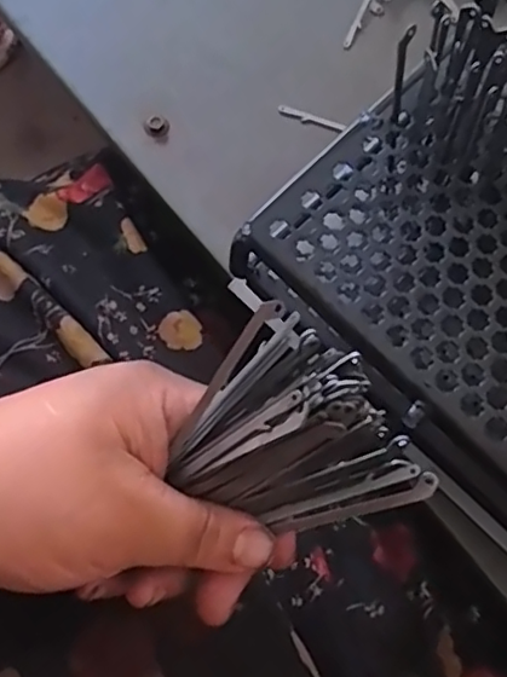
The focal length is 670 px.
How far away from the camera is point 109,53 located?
1.267 ft

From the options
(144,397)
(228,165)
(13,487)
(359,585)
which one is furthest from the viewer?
(228,165)

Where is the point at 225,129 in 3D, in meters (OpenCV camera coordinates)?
(-0.016, -0.118, 0.376)

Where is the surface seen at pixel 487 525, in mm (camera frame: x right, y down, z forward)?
(102, 82, 296)

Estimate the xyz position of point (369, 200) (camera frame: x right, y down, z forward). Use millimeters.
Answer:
(45, -54, 259)

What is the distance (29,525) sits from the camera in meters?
0.194

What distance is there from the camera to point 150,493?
8.14 inches

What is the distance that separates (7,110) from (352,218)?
0.859 metres

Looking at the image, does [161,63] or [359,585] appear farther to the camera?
[161,63]

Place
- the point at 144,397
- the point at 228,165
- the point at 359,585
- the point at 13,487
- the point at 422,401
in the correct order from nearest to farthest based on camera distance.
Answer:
the point at 13,487 < the point at 144,397 < the point at 422,401 < the point at 359,585 < the point at 228,165

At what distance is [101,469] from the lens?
7.90 inches

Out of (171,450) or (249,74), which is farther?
(249,74)

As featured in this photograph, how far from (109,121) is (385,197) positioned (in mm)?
189

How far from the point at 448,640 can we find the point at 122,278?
25.4cm

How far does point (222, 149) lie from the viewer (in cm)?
37.2

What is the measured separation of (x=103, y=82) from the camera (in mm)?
382

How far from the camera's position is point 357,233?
256mm

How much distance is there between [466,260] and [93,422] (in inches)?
5.90

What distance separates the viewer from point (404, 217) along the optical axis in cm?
25.8

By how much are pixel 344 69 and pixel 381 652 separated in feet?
1.014

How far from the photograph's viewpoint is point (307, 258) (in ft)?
0.821

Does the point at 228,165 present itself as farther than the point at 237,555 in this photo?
Yes

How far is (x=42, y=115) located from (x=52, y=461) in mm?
885
